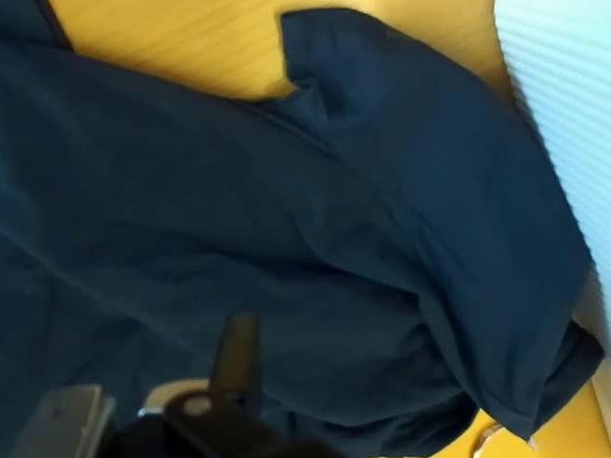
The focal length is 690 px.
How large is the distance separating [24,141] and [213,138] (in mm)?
79

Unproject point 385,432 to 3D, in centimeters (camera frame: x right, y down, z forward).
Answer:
(4.8, 12.3, 40.8)

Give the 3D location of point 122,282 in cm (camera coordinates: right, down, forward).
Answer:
(-8.7, 2.6, 33.0)

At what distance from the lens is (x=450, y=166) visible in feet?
1.083

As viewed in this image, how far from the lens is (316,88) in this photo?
1.053 feet

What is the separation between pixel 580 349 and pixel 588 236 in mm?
78

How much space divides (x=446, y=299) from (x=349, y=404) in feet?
0.263

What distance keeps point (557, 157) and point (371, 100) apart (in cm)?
9.0

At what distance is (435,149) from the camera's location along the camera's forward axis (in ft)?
1.075

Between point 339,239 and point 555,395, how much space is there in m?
0.141

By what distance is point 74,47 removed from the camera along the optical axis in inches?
12.12

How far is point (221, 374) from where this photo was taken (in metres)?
0.127

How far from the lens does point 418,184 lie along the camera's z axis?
0.339m

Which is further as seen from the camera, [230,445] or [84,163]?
[84,163]

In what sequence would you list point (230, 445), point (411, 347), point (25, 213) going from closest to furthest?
point (230, 445)
point (25, 213)
point (411, 347)

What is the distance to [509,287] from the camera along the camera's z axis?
334 millimetres

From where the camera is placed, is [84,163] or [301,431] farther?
[301,431]

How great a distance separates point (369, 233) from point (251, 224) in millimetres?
61

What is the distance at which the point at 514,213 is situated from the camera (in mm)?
328

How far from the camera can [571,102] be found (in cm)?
27.5

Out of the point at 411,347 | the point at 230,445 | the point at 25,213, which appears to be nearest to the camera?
the point at 230,445

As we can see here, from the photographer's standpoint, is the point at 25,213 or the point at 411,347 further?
the point at 411,347

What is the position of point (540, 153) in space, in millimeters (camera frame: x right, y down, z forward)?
(111, -36, 325)
